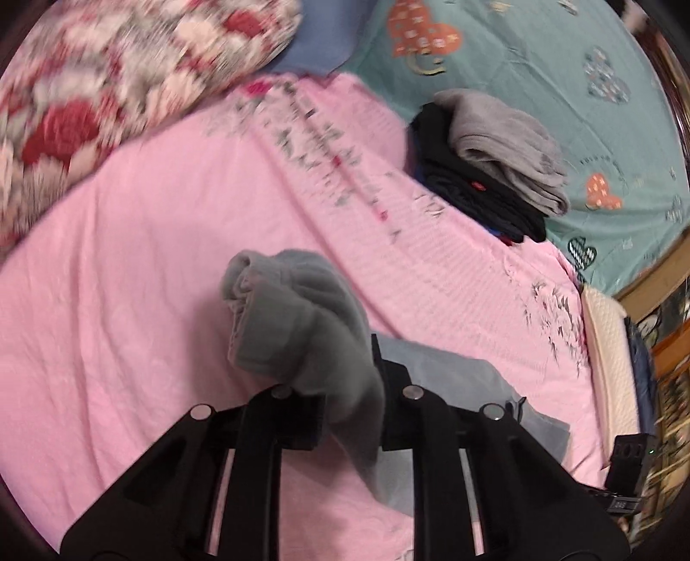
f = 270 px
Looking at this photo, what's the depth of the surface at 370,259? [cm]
It's roughly 25 cm from the lens.
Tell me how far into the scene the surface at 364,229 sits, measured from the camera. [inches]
That's 11 in.
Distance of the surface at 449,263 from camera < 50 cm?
yes
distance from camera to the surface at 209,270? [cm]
Its depth is about 18 cm.
